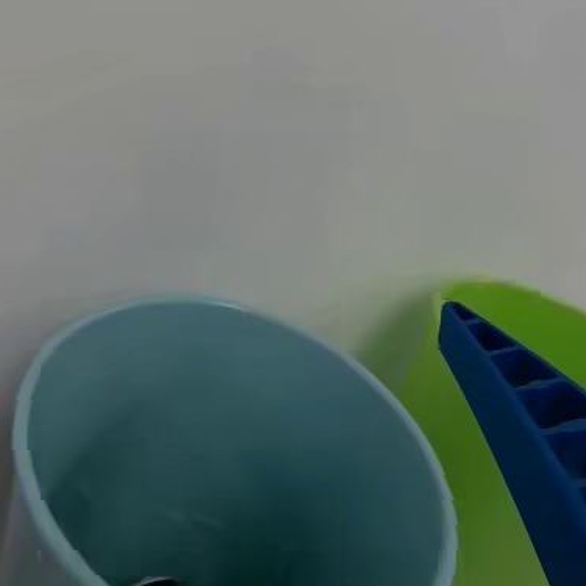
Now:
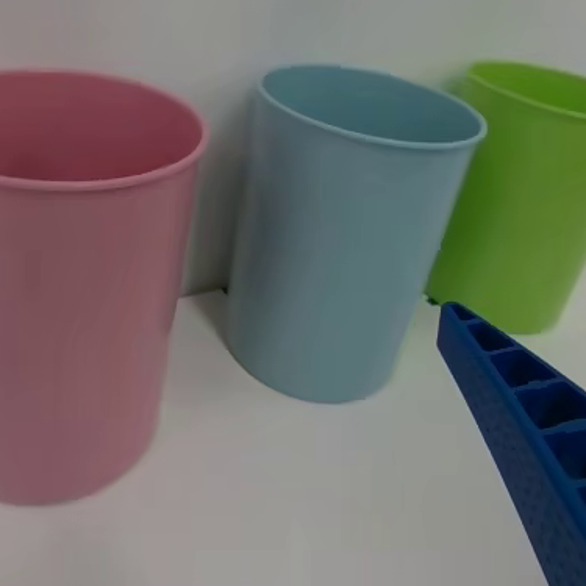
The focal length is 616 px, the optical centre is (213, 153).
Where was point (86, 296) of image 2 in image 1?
out of view
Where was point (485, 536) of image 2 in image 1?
out of view
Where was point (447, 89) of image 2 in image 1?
[402, 315]
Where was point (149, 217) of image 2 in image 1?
out of view
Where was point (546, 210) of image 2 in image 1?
[539, 584]
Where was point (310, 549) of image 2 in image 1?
out of view
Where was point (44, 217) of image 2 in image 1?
out of view
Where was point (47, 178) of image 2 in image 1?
out of view
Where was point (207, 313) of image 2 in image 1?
out of view
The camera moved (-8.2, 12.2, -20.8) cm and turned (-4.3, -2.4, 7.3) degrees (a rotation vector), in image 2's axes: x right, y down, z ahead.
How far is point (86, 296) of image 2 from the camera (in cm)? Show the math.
In image 1: out of view, so can't triangulate
Estimated depth ≈ 30.4 cm
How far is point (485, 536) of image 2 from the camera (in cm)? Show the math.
In image 1: out of view, so can't triangulate
Estimated depth ≈ 37.8 cm
